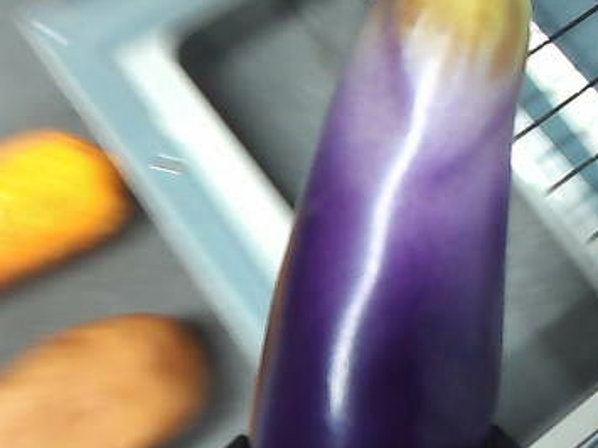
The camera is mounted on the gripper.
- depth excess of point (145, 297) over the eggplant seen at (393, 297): 24 cm.
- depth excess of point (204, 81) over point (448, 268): 27 cm.
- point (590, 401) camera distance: 32 cm.
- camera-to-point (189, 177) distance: 34 cm.
